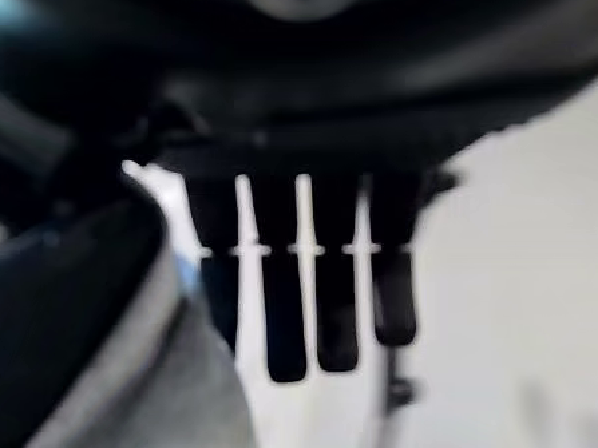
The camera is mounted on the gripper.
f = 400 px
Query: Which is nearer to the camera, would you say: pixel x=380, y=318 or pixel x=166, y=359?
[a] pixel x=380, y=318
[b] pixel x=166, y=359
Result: b
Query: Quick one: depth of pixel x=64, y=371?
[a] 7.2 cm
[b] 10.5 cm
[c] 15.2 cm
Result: a
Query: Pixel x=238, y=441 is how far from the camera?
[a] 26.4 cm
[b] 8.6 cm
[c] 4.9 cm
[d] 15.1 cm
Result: b
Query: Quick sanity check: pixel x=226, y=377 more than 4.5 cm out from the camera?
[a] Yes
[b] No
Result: a
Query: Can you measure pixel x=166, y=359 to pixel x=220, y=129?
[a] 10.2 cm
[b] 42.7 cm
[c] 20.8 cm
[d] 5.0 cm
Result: d
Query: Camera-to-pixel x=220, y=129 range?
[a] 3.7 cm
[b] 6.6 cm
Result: b
